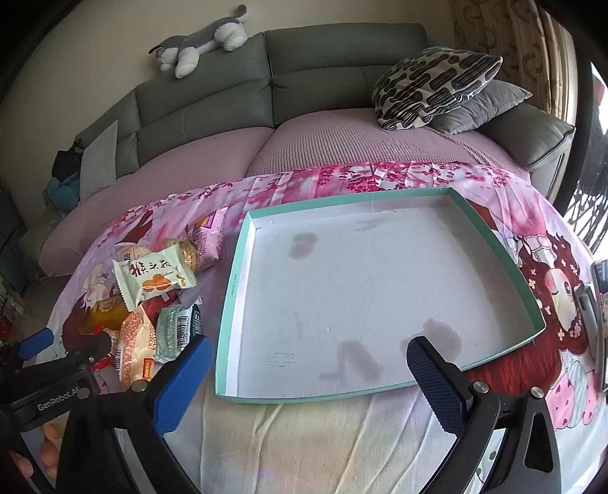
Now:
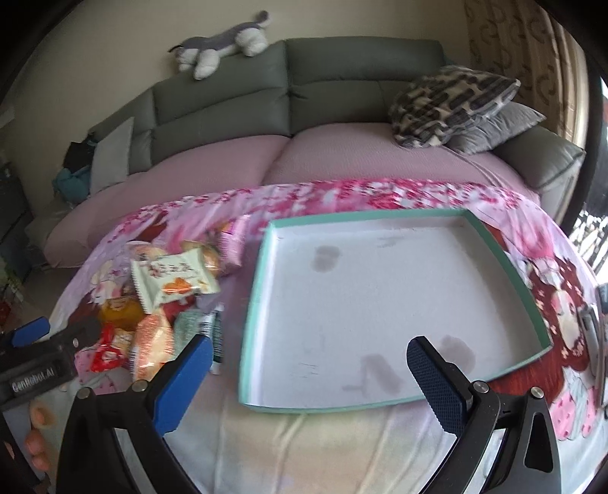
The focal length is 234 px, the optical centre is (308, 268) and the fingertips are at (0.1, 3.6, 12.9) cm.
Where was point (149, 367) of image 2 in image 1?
[133, 363]
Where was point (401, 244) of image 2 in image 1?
[382, 226]
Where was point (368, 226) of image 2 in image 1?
[348, 210]
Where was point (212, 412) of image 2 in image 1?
[196, 405]
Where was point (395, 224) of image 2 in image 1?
[375, 207]
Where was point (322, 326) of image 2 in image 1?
[299, 313]
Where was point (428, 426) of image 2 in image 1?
[410, 415]
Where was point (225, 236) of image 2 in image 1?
[203, 230]
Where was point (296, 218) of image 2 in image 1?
[274, 207]
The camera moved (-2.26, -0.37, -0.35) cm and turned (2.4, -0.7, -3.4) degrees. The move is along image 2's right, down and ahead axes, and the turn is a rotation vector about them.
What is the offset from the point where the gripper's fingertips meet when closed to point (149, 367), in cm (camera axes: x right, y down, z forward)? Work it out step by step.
In image 1: (133, 363)
Lens distortion: too large to triangulate
Estimated depth ≈ 16.2 cm
Right of the camera ≈ -14.4 cm
Down from the camera ≈ 9.0 cm
From the fingertips = (right, down, depth) − fingertips = (-14.4, 9.0, 16.2) − (0.1, 3.6, 12.9) = (-14.5, 5.4, 3.3) cm
If I closed now, would that point be between the fingertips? no
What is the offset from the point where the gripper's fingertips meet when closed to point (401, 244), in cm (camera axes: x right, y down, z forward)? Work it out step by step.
In image 1: (382, 226)
Lens distortion: too large to triangulate
Estimated depth ≈ 28.1 cm
Right of the camera ≈ 11.9 cm
Down from the camera ≈ -3.1 cm
From the fingertips = (right, down, depth) − fingertips = (11.9, -3.1, 28.1) − (0.1, 3.6, 12.9) = (11.8, -6.7, 15.2) cm
If I closed now, would that point be between the fingertips? no
